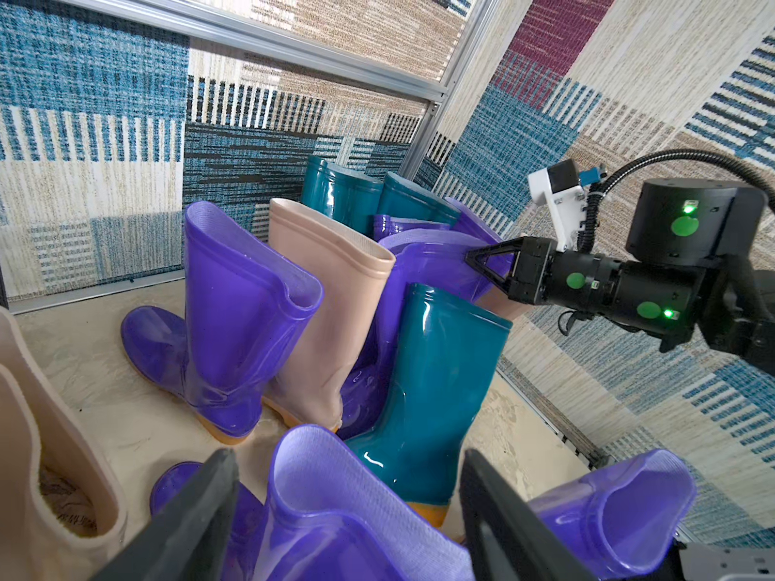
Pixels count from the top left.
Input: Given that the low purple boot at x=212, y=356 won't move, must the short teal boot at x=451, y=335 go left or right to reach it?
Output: left
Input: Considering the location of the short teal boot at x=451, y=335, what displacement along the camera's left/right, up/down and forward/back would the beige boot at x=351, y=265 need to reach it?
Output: 11.9 centimetres right, then 7.5 centimetres down, then 7.1 centimetres forward
